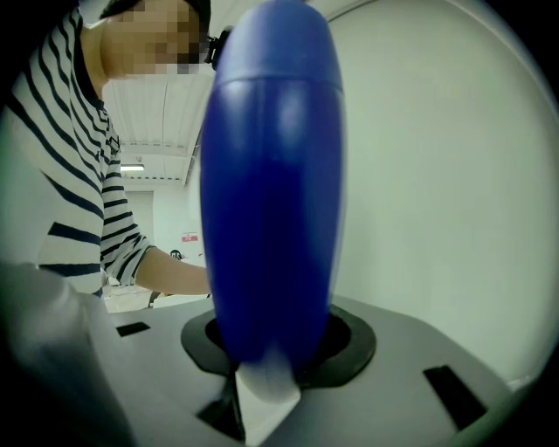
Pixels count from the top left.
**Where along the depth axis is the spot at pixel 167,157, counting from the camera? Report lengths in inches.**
91 inches from the camera.

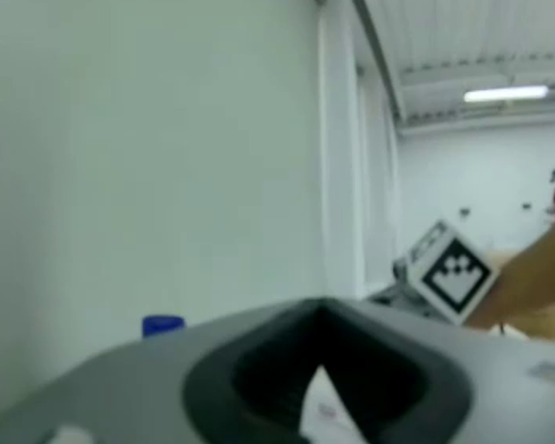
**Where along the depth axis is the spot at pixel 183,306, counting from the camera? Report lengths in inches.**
21 inches from the camera.

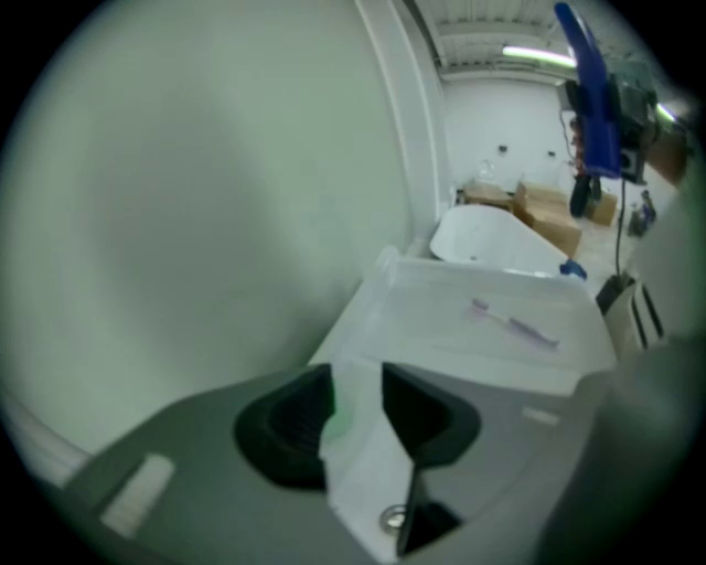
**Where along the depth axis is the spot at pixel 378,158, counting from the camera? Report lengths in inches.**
22 inches from the camera.

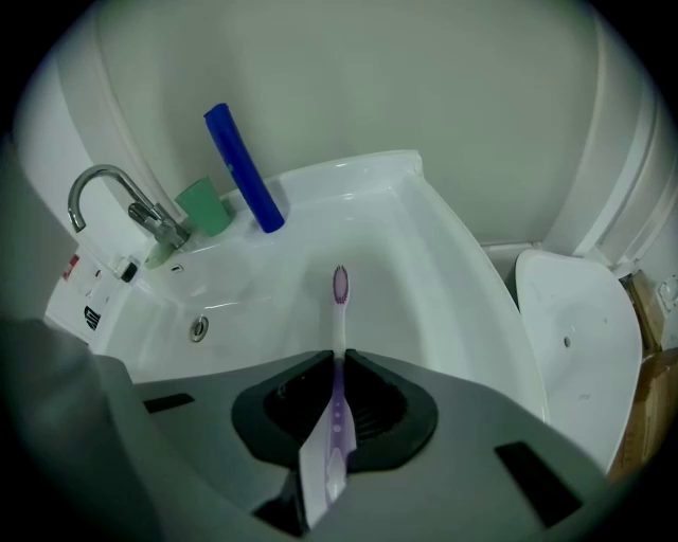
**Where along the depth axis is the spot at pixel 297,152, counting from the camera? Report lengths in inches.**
13 inches from the camera.

